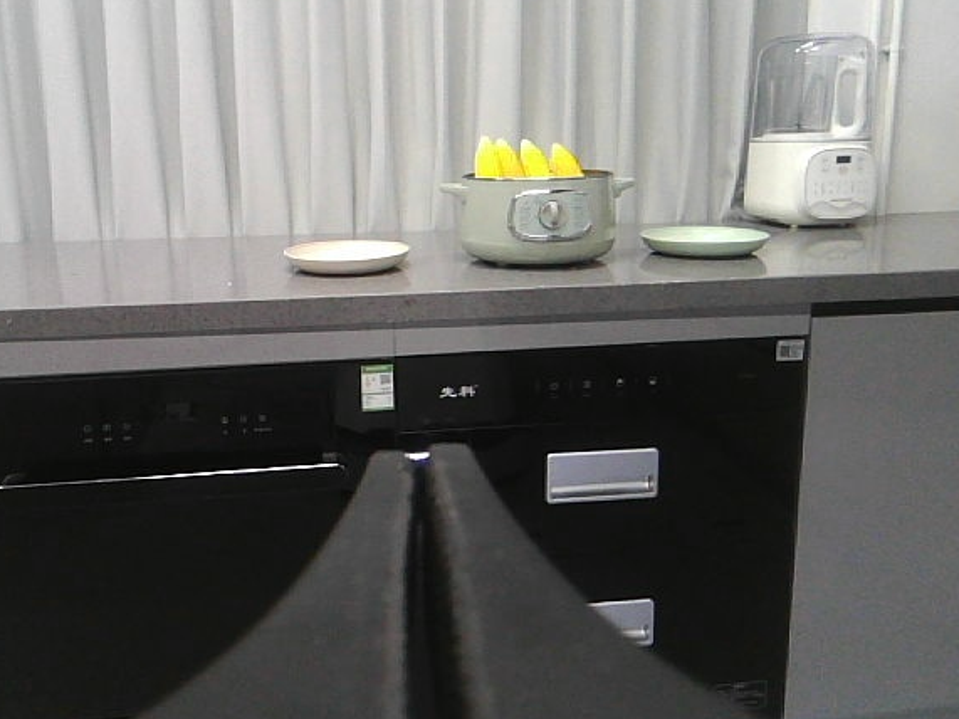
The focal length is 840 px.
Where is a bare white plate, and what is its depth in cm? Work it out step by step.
Location: (734, 246)
Edge pixels: (644, 241), (766, 241)
Span in the image = 766 − 644 = 122 px
Actual span ≈ 18.0 cm
Depth = focal length × actual span / span in the image = 840 × 18.0 / 122 = 123.9 cm
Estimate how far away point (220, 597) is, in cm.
114.0
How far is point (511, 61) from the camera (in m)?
1.644
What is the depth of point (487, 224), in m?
1.230
